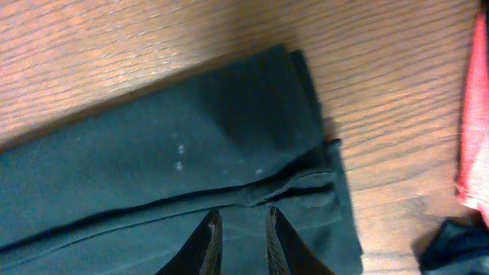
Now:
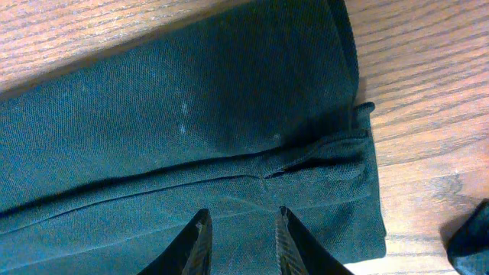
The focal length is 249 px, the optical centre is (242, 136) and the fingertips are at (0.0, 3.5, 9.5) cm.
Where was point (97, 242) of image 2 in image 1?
[101, 269]
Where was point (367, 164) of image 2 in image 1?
[337, 192]
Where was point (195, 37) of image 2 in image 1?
[189, 91]
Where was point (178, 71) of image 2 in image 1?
[175, 118]
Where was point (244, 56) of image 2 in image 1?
[229, 106]
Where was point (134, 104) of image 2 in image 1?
[137, 146]
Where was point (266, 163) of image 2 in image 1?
[251, 194]
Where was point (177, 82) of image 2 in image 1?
[174, 127]
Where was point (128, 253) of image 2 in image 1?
out of view
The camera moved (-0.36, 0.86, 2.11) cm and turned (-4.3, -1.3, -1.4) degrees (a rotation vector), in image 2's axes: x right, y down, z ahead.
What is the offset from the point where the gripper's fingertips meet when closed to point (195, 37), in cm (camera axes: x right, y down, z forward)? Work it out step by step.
Same point in image 1: (189, 91)
Lens distortion: small
Corrected for the turn = (189, 91) rotated by (4.3, 1.3, 1.4) degrees = (195, 70)
Shift in y = 70 - 37 = 33 px
Pixels from centre = 70 - 136 = -66 px
Depth = (focal length × move down - pixels from centre × move ahead) / shift = (249 × 0.86 - (-66) × 2.11) / 33 = (214.14 - (-139.26)) / 33 = 353.4 / 33 = 10.7 cm
Right of the camera = (x - centre x) × depth / focal length = (195 - 242) × 10.7 / 249 = -2.0 cm
Down from the camera = (y - centre y) × depth / focal length = (37 - 136) × 10.7 / 249 = -4.3 cm
From the fingertips = (right, down, depth) - fingertips = (-2.0, -4.3, 10.7) - (0.0, 3.5, 9.5) = (-2.0, -7.8, 1.2) cm
Between the fingers? no
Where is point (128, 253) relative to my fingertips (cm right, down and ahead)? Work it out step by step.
Same point in image 1: out of view, so can't triangulate
Estimated depth ≈ 18.0 cm
Right of the camera ≈ -8.3 cm
Down from the camera ≈ 8.6 cm
From the fingertips = (right, down, depth) - fingertips = (-8.3, 8.6, 18.0) - (0.0, 3.5, 9.5) = (-8.3, 5.1, 8.5) cm
Between the fingers? no
